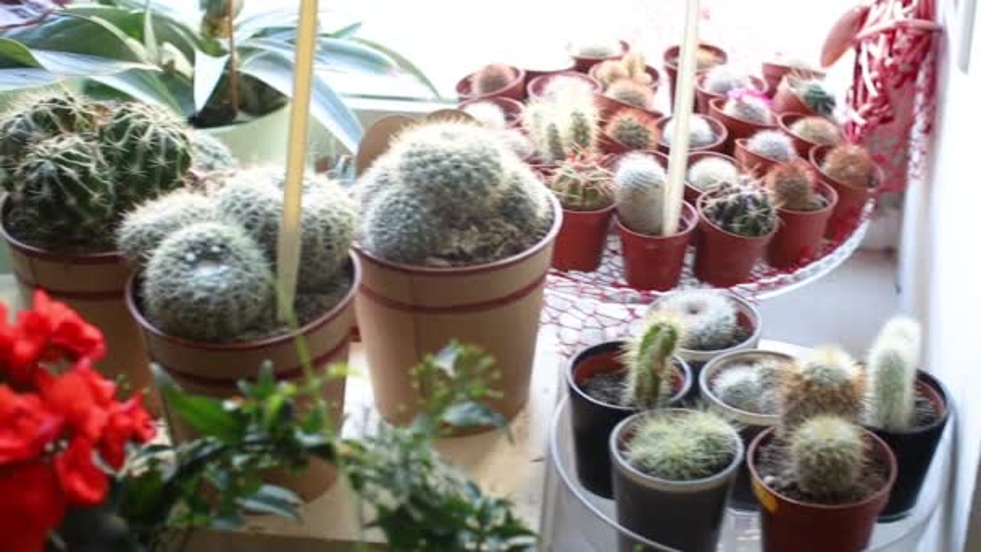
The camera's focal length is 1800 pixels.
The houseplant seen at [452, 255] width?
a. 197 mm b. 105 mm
b
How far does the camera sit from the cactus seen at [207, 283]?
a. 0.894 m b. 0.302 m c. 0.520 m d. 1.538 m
a
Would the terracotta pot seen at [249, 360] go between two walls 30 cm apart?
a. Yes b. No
a
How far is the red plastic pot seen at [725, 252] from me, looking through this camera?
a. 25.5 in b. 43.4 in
b
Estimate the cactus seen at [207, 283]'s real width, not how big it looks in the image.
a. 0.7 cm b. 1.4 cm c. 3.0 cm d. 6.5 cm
d
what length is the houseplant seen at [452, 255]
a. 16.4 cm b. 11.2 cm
a
